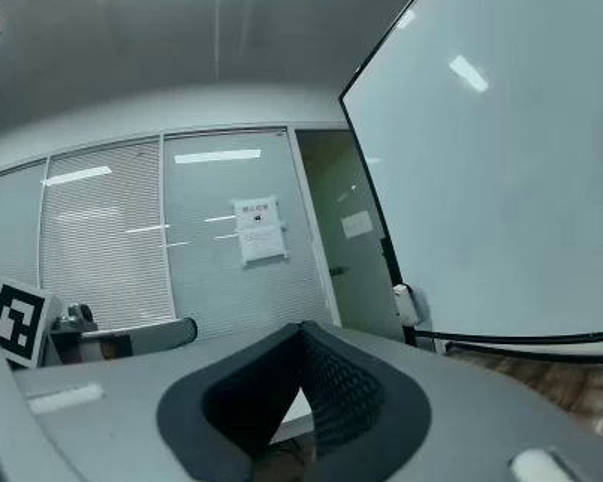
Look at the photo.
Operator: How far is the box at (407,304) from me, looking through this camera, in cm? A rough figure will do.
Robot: 59cm from the camera.
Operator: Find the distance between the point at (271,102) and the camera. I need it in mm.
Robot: I'd say 1896mm.
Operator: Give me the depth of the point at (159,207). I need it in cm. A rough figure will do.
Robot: The camera is 149cm from the point at (159,207).
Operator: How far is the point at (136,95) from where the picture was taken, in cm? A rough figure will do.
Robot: The camera is 155cm from the point at (136,95).
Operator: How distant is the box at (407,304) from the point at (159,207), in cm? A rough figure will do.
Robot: It's about 166cm.
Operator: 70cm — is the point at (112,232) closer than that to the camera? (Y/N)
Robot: N
